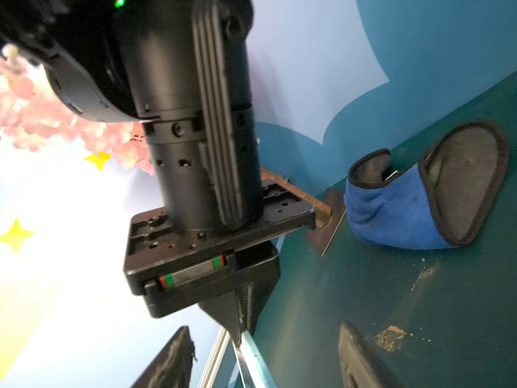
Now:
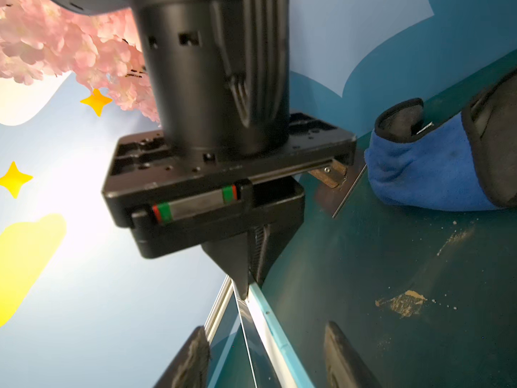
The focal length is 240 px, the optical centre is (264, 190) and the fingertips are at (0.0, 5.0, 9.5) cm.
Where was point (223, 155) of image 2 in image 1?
[212, 233]
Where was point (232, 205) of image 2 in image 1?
[220, 270]
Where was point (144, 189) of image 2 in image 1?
[154, 266]
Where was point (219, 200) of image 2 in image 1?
[210, 268]
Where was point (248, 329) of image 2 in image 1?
[245, 376]
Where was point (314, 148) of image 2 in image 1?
[281, 221]
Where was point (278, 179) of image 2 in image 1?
[256, 245]
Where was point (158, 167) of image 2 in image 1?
[164, 245]
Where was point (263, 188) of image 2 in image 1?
[244, 254]
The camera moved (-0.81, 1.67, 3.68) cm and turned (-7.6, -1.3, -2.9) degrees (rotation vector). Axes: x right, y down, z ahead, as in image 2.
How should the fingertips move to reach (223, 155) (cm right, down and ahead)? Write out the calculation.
Match in image 1: (212, 233)
Lens distortion: small, but non-square pixels can throw off triangulation
Depth ≈ 8.4 cm
Right of the camera = (x − centre x) × depth ÷ focal length = (223 − 264) × 8.4 ÷ 240 = -1.4 cm
Down from the camera = (y − centre y) × depth ÷ focal length = (155 − 190) × 8.4 ÷ 240 = -1.2 cm
Offset = (right, down, depth) − fingertips = (-1.4, -1.2, 8.4) − (0.0, 5.0, 9.5) = (-1.4, -6.2, -1.1) cm
Would closing now pinch that exact spot? no
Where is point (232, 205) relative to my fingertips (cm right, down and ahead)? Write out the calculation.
Match in image 1: (220, 270)
Lens distortion: small, but non-square pixels can throw off triangulation
Depth ≈ 8.8 cm
Right of the camera = (x − centre x) × depth ÷ focal length = (232 − 264) × 8.8 ÷ 240 = -1.2 cm
Down from the camera = (y − centre y) × depth ÷ focal length = (205 − 190) × 8.8 ÷ 240 = 0.6 cm
Offset = (right, down, depth) − fingertips = (-1.2, 0.6, 8.8) − (0.0, 5.0, 9.5) = (-1.2, -4.4, -0.7) cm
Would closing now pinch that exact spot? no
